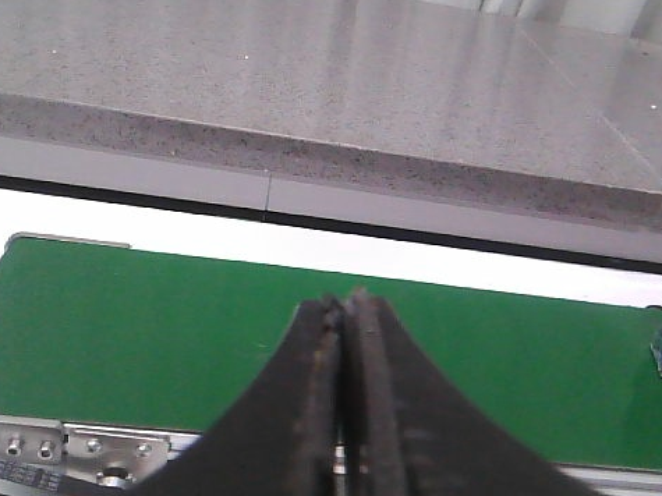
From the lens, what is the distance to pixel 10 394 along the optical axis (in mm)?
358

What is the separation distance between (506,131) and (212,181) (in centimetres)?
30.9

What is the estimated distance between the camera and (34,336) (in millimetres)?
394

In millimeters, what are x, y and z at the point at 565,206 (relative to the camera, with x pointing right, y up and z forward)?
(223, 39, 651)

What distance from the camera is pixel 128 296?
43.6 cm

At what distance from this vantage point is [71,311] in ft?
1.363

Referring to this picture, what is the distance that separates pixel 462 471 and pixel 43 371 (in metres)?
0.354

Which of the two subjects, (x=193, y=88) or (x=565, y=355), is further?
(x=193, y=88)

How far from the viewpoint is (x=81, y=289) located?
0.433m

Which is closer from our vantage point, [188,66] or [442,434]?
[442,434]

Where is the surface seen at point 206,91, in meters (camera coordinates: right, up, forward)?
(-0.121, 0.153, 0.658)

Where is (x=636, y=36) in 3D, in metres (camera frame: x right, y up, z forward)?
(0.571, 0.395, 1.252)

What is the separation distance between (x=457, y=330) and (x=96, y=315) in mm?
228

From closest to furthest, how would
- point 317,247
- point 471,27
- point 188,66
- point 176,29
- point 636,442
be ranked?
point 636,442 < point 317,247 < point 188,66 < point 176,29 < point 471,27

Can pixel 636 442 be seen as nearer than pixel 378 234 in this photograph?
Yes

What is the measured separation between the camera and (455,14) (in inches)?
44.12

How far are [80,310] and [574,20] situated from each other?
1.115 meters

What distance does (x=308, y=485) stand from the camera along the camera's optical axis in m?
0.063

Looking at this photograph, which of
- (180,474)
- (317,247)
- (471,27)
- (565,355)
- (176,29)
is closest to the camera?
(180,474)

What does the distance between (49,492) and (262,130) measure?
1.157 feet

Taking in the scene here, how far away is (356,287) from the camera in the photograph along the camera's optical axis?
18.92 inches

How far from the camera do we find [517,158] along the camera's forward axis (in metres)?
0.656

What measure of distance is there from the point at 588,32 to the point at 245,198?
0.823 meters
